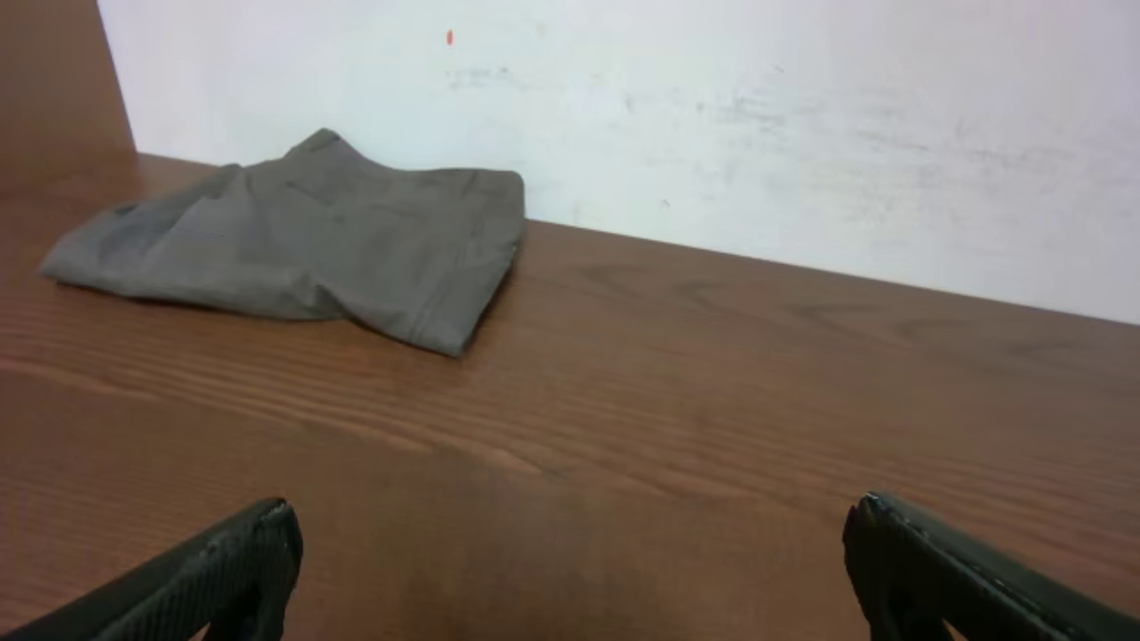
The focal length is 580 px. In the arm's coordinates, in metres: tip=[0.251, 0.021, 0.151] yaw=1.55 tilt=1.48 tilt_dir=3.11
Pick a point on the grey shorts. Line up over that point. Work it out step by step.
Grey shorts: at (303, 241)
Where the gripper would land: below the image
Error right in the image ≈ -0.196 m
Error up in the image ≈ 0.358 m
Image right, in the arm's axes = (cos(yaw), sin(yaw)) = (cos(1.55), sin(1.55)) = (0.021, 1.000)
Image up, in the arm's axes = (-sin(yaw), cos(yaw)) = (-1.000, 0.021)
Move = error right × image right + error up × image up = -0.196 × (0.021, 1.000) + 0.358 × (-1.000, 0.021) = (-0.362, -0.188) m
New position = tip + move = (0.251, 0.021) + (-0.362, -0.188) = (-0.111, -0.167) m
Length of the move = √((-0.362)² + (-0.188)²) = 0.408 m
Lined up before moving (within 0.02 m)? 0.408 ≥ 0.02, so no
